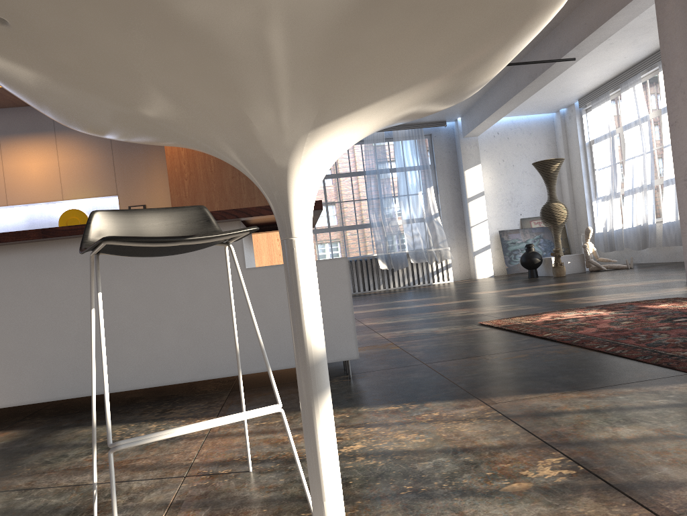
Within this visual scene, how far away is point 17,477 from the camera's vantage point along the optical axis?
2.09 m

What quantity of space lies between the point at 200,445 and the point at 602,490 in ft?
4.75

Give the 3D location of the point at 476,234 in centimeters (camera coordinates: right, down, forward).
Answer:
(265, -89, 1469)

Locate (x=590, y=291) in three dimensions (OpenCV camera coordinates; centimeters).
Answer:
(261, 25, 700)

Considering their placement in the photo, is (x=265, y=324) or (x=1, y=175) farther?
(x=1, y=175)

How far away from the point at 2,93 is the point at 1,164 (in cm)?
70

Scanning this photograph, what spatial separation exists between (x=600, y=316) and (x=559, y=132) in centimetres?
1179

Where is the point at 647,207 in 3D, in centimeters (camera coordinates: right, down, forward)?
(562, -129, 1201)

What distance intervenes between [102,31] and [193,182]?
4681mm

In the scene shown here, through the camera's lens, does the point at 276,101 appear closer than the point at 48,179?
Yes

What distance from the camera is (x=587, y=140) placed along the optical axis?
14.4 metres

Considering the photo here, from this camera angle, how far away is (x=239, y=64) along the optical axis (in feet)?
2.35

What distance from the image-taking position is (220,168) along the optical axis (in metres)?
5.16

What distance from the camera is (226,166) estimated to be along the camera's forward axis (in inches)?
204

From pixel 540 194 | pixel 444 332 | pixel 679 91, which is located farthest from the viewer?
pixel 540 194

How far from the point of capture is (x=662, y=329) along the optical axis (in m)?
3.56

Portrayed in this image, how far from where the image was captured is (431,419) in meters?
2.21

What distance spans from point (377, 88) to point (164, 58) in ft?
0.92

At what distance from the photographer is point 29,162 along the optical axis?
548 cm

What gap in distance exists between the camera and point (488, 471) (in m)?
1.61

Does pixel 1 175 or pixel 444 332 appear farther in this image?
pixel 1 175

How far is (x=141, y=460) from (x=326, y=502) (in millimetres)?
1434

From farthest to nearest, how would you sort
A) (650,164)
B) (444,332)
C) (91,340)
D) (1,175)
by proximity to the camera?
(650,164)
(1,175)
(444,332)
(91,340)
